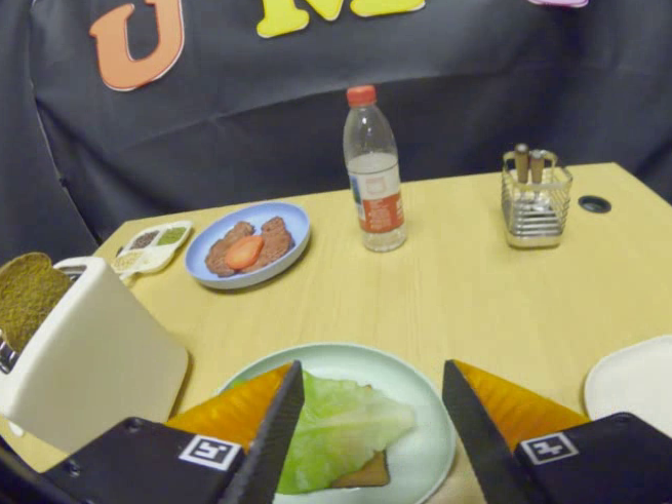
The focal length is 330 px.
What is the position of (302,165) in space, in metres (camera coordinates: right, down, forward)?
(-0.081, -0.224, 0.734)

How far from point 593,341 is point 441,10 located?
27.71 inches

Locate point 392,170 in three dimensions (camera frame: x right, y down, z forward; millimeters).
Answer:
(66, -110, 378)

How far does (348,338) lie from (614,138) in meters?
0.818

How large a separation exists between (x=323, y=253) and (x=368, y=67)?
452 millimetres

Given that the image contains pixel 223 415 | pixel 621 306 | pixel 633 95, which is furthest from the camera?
pixel 633 95

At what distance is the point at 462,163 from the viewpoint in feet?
2.251

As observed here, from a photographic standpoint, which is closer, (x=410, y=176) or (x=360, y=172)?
(x=360, y=172)

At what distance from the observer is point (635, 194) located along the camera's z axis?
38.8 cm

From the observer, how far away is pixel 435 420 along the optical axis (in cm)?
21.6

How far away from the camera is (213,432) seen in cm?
8.9

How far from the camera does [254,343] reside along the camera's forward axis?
13.88 inches

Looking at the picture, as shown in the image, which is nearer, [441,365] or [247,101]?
[441,365]

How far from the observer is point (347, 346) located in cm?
29.2

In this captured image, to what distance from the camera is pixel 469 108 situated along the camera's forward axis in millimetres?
599

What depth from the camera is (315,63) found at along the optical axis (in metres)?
0.584

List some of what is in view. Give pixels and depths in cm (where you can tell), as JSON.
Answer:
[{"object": "toaster", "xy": [83, 355]}, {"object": "green plate", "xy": [427, 453], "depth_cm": 19.5}]

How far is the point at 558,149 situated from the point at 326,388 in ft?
2.522
